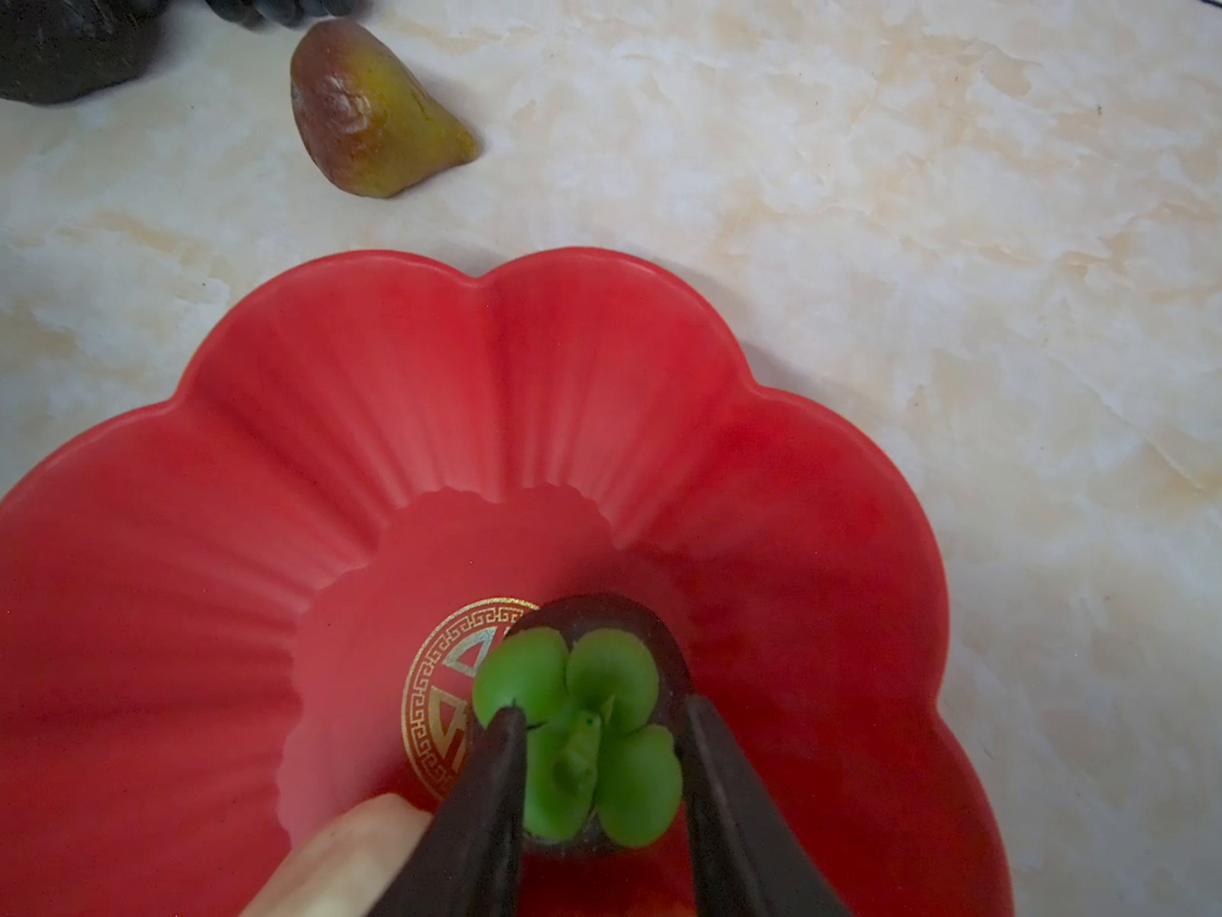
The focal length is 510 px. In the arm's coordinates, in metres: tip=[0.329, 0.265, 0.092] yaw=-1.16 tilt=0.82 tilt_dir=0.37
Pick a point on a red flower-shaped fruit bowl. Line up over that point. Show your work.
Red flower-shaped fruit bowl: pixel (431, 450)
Going straight down, the gripper lands at: (604, 722)
Gap right in the picture: about -0.059 m
Gap up in the picture: about 0.073 m
Picture right, in the arm's axes = (cos(yaw), sin(yaw)) = (cos(-1.16), sin(-1.16)) = (0.399, -0.917)
Picture up, in the arm's axes = (-sin(yaw), cos(yaw)) = (0.917, 0.399)
Move = gap right * picture right + gap up * picture up = -0.059 * (0.399, -0.917) + 0.073 * (0.917, 0.399) = (0.043, 0.083) m
Target = tip + move = (0.329, 0.265) + (0.043, 0.083) = (0.372, 0.348) m
Distance to move = sqrt(0.043^2 + 0.083^2) = 0.093 m
Lined up already (within 0.02 m)? 0.093 >= 0.02, so no
